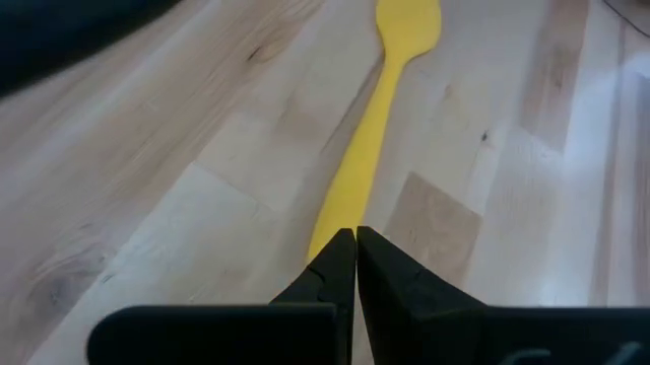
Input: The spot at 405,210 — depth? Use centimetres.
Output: 15.9 centimetres
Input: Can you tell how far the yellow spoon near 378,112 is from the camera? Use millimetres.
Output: 173 millimetres
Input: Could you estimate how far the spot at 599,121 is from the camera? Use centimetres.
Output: 23.3 centimetres
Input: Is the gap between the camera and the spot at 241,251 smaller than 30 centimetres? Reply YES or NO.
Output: YES
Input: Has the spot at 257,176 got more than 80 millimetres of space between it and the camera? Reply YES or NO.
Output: YES
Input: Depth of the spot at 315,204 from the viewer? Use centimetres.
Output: 14.6 centimetres
